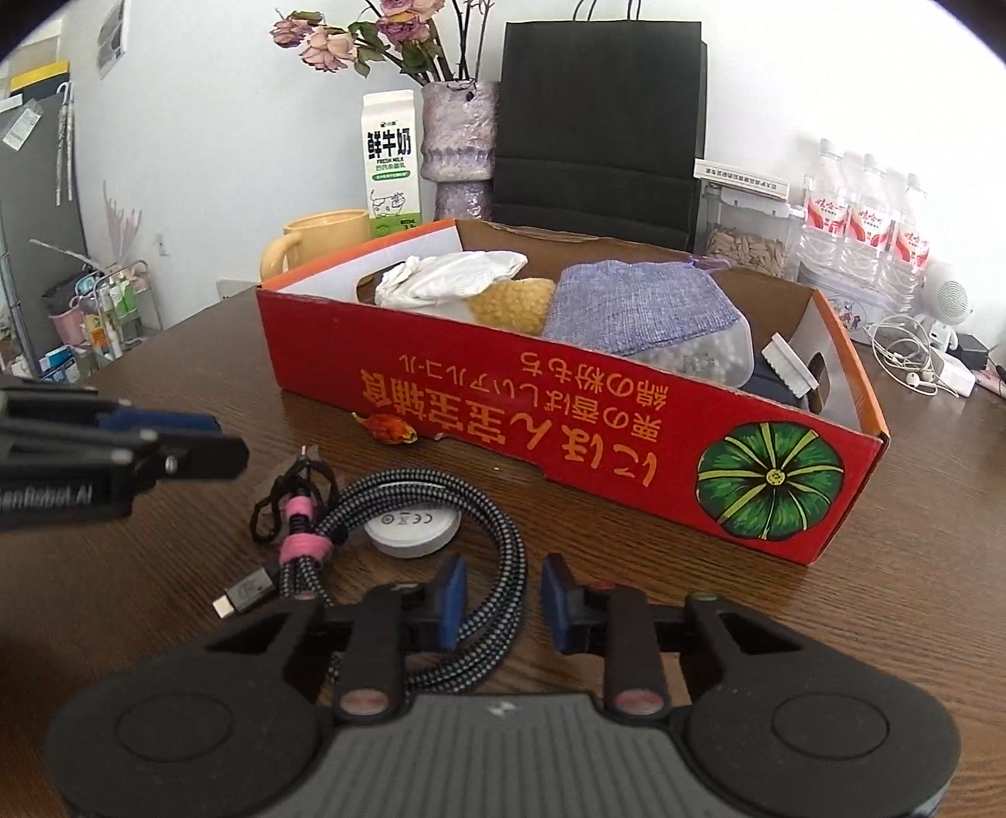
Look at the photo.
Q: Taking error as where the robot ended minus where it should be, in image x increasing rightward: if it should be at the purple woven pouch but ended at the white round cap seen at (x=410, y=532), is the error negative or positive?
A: negative
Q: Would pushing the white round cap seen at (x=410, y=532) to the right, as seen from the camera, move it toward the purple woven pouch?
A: yes
